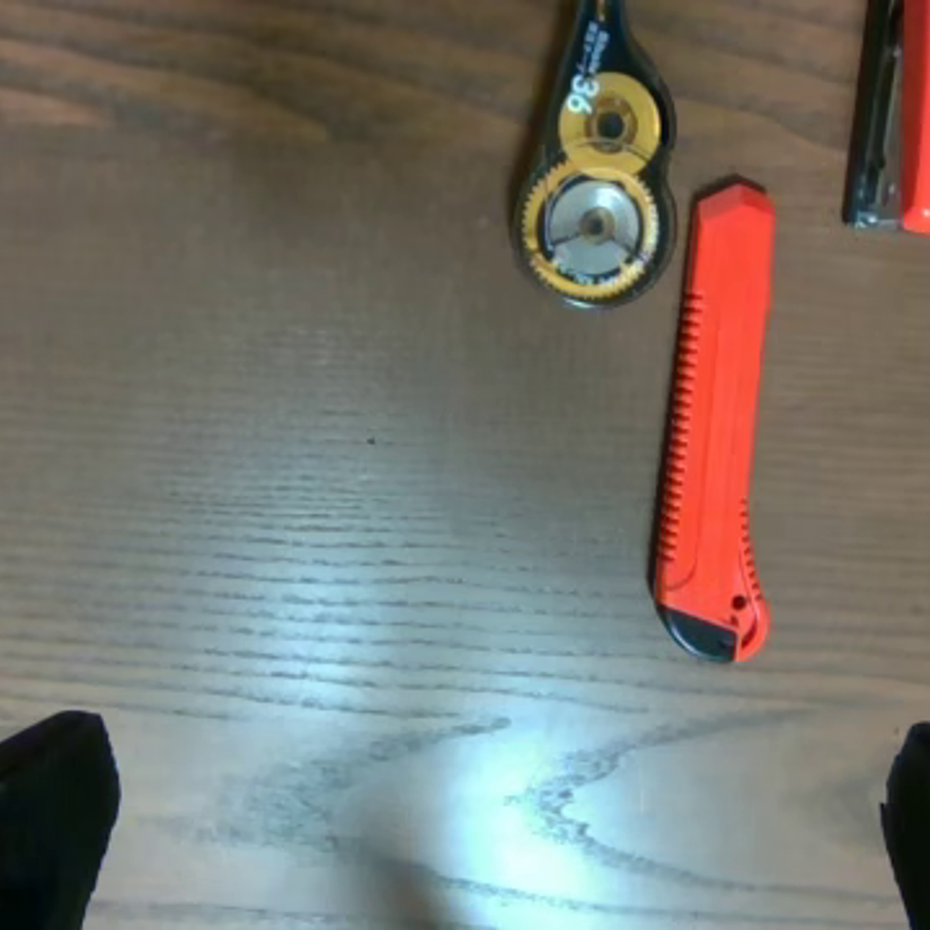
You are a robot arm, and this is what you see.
Is the straight-line distance from the robot's fingertips to the red utility knife at (706, 585) more than 10 cm?
yes
Taking the red utility knife at (706, 585) as the fixed target, in which direction, right or left, must the stapler at (923, 114) travel within the frame?
left
Toward the stapler at (923, 114) in the image: is the red utility knife at (706, 585) moved up or down?
up
Would the gripper's fingertips be short of the stapler at (923, 114) after a 30 cm push forward?
no
